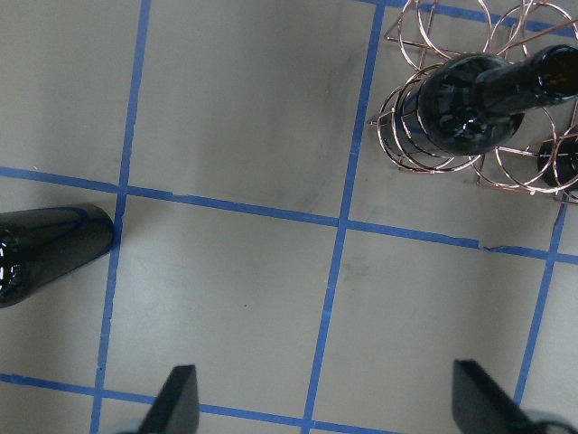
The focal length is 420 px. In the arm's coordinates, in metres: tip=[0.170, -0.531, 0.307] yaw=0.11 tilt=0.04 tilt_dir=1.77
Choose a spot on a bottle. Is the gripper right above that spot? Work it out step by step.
Bottle: at (468, 106)
Where the gripper would land: (303, 254)
Error right in the picture ≈ 0.106 m
Error up in the picture ≈ 0.123 m
Picture right, in the arm's axes = (cos(yaw), sin(yaw)) = (cos(0.11), sin(0.11)) = (0.994, 0.110)
Picture up, in the arm's axes = (-sin(yaw), cos(yaw)) = (-0.110, 0.994)
Move = error right · picture right + error up · picture up = 0.106 · (0.994, 0.110) + 0.123 · (-0.110, 0.994) = (0.092, 0.134) m
Goal = tip + move = (0.170, -0.531) + (0.092, 0.134) = (0.262, -0.397) m
Length of the move = √(0.092² + 0.134²) = 0.163 m
Lined up (within 0.02 m)? 0.163 ≥ 0.02, so no
